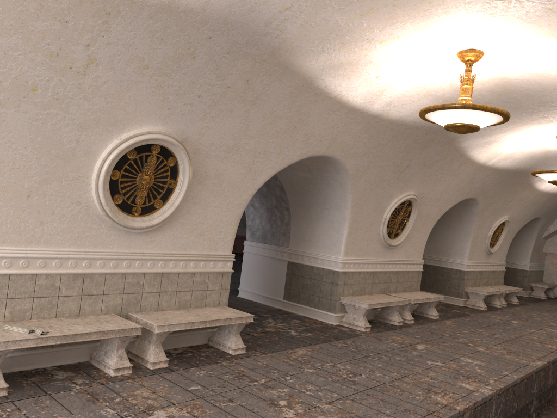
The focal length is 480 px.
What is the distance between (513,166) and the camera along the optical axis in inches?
442

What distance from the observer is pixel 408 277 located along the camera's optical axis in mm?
10779

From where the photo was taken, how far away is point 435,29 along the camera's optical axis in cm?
512

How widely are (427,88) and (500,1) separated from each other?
2571 mm

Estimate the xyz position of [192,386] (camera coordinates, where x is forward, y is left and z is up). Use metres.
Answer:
(4.95, 0.89, -1.82)

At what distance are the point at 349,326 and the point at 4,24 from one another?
697cm

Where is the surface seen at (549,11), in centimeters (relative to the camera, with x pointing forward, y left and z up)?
(403, -226, 165)

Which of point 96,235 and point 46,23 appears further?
point 96,235

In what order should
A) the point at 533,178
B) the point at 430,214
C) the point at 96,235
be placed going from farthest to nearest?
the point at 533,178, the point at 430,214, the point at 96,235

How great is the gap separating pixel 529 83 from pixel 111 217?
5.61m

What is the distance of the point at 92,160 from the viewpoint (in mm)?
5034

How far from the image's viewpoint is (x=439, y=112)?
5.47 metres

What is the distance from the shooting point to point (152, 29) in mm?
4446

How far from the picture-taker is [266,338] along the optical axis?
7.21 metres

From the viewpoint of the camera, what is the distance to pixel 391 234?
999 cm

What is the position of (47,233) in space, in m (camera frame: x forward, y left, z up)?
(4.91, 2.35, -0.25)

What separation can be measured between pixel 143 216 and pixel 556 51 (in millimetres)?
4833

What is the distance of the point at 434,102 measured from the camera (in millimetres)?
7217

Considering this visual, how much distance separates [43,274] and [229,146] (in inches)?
102

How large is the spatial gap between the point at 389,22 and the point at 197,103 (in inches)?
87.9

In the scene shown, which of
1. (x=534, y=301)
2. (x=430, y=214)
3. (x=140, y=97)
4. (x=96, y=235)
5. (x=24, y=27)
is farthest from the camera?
(x=534, y=301)

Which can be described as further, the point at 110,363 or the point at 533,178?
the point at 533,178
